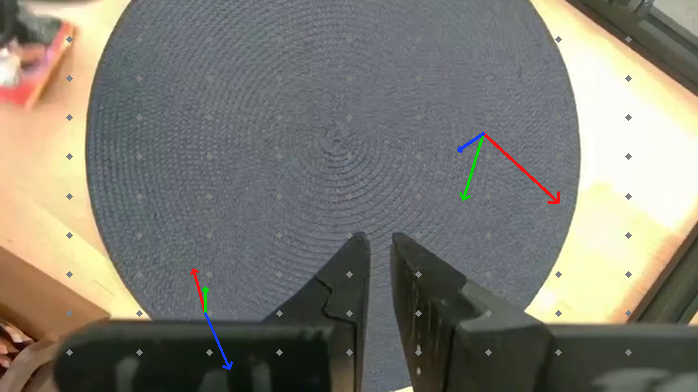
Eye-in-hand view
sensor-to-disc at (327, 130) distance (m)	0.27
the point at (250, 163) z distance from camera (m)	0.27
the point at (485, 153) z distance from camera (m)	0.27
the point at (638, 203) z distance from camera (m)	0.27
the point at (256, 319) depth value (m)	0.26
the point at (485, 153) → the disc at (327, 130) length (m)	0.12
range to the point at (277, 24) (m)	0.27
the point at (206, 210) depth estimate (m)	0.26
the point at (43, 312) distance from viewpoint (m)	0.22
